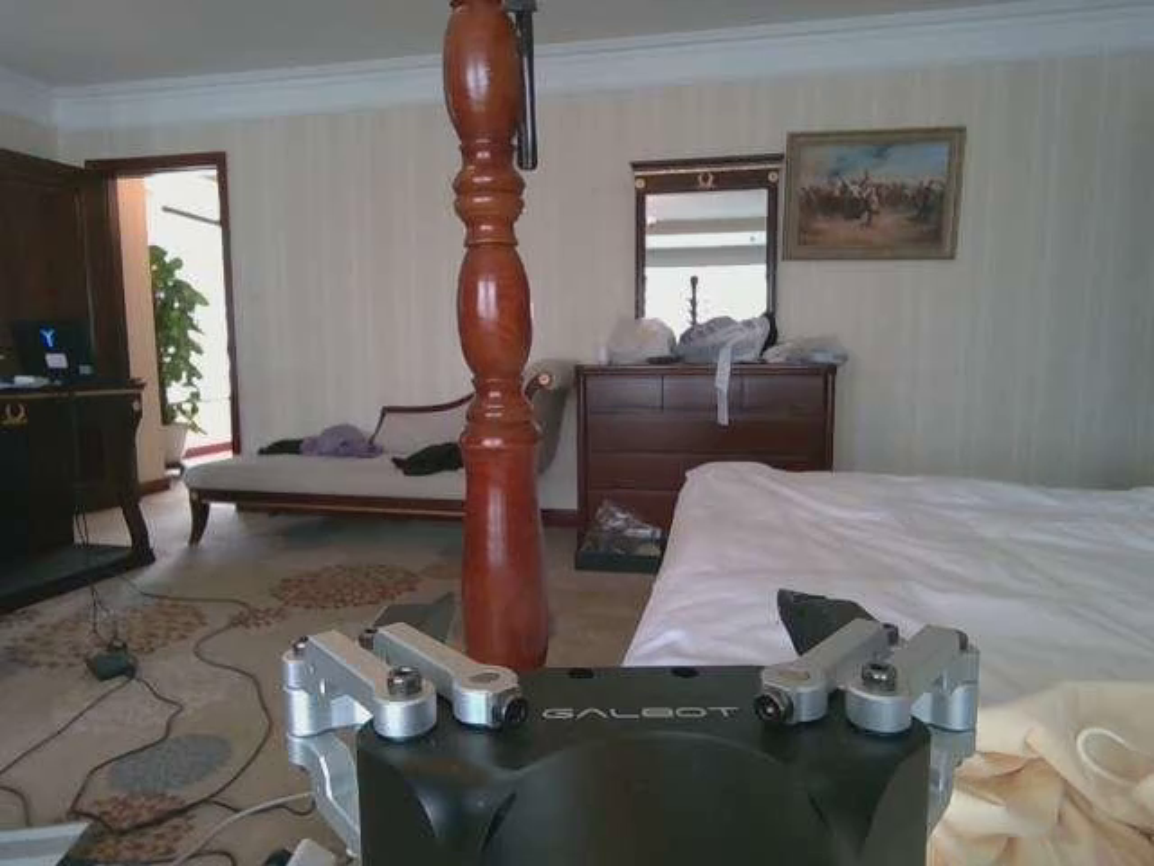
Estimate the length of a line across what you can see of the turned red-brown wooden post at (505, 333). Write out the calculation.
True size ~ 7.2 cm
Endpoints: (460, 336), (530, 332)
Size in the image = sqrt((530 - 460)**2 + (336 - 332)**2) = 70 px
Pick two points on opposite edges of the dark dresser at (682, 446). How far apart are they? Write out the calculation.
True size ~ 114.0 cm
Endpoints: (579, 449), (832, 444)
Size in the image = sqrt((832 - 579)**2 + (449 - 444)**2) = 253 px
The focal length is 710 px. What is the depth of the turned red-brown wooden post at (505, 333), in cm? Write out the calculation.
Distance = focal length * true size / size in the image = 710 * 7.2 / 70 = 73.0 cm
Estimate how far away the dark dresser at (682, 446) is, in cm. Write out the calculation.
Distance = focal length * true size / size in the image = 710 * 114.0 / 253 = 319.9 cm
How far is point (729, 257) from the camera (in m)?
3.574
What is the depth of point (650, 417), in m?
3.289
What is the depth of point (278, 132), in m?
4.011
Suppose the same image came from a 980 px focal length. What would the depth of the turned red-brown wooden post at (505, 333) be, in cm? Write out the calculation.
Distance = focal length * true size / size in the image = 980 * 7.2 / 70 = 100.8 cm
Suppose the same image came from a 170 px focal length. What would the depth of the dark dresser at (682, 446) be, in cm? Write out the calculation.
Distance = focal length * true size / size in the image = 170 * 114.0 / 253 = 76.6 cm
